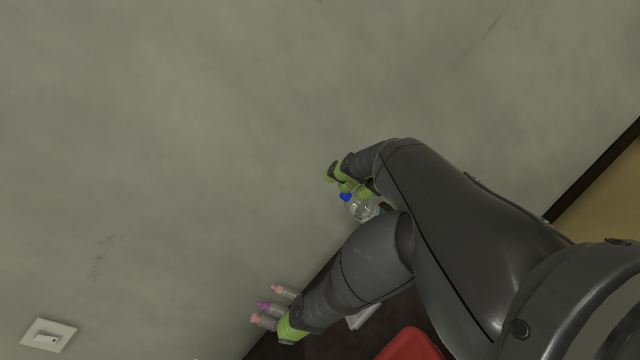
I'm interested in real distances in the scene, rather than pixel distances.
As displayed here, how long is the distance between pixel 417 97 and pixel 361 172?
64.3 centimetres

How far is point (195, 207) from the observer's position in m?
0.665

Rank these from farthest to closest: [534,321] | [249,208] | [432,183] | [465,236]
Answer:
[249,208] → [432,183] → [465,236] → [534,321]

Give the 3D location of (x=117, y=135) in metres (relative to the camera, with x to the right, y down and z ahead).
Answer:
(-0.439, -0.096, 0.566)

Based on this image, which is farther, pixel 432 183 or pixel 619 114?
pixel 619 114

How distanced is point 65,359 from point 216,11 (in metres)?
0.986

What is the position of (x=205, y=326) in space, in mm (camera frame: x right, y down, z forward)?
(-351, 449, 801)

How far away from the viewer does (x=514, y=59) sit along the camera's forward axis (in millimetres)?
757

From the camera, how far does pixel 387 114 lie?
71.4 cm

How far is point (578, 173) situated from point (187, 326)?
1484 mm

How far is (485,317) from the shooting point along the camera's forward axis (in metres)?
0.062

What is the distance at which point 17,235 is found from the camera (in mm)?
583

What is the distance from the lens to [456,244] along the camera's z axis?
74 millimetres

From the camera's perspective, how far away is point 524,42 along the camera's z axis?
0.747m

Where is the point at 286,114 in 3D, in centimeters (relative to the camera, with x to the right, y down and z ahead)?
(-8.3, -16.1, 64.4)

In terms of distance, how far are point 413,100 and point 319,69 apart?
27.8cm

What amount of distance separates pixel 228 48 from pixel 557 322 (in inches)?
25.51

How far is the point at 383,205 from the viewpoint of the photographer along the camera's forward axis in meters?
0.788

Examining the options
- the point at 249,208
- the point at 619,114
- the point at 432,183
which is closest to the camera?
the point at 432,183

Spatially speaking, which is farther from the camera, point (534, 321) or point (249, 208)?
point (249, 208)

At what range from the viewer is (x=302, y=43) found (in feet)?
1.962

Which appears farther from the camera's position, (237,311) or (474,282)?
(237,311)

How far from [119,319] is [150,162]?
1.534ft
